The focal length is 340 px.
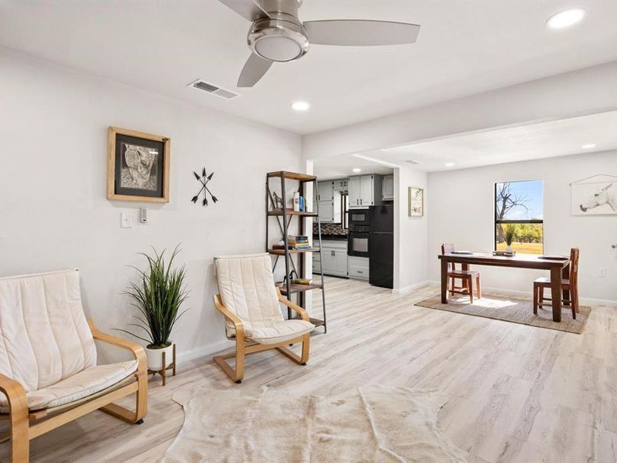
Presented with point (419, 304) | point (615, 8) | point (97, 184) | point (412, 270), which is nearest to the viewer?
point (615, 8)

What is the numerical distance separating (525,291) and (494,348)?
122 inches

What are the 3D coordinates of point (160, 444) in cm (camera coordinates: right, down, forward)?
(-84, 121, 198)

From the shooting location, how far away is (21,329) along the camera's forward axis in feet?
7.02

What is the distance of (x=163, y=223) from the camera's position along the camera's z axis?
3.07 meters

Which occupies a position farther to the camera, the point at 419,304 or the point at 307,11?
the point at 419,304

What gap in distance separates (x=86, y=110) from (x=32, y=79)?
1.13ft

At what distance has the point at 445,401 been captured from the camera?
7.82ft

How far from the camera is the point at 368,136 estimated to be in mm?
3676

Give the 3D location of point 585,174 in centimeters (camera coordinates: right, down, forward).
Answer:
(435, -90, 522)

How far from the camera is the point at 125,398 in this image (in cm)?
257

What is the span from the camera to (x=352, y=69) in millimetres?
2482

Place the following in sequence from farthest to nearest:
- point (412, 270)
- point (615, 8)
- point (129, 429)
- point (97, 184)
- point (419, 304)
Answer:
point (412, 270) > point (419, 304) > point (97, 184) > point (129, 429) > point (615, 8)

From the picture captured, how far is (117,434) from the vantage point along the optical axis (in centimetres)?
211

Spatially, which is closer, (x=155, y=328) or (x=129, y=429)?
(x=129, y=429)

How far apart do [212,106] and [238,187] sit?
2.66 feet

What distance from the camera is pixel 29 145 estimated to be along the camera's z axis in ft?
7.87

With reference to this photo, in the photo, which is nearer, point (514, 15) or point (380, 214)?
point (514, 15)

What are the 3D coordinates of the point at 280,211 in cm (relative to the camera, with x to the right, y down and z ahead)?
(-31, -23, 381)

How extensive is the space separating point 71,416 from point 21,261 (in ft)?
3.73

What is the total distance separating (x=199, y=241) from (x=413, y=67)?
238 centimetres

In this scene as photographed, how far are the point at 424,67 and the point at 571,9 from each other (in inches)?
34.2

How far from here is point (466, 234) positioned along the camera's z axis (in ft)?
21.5
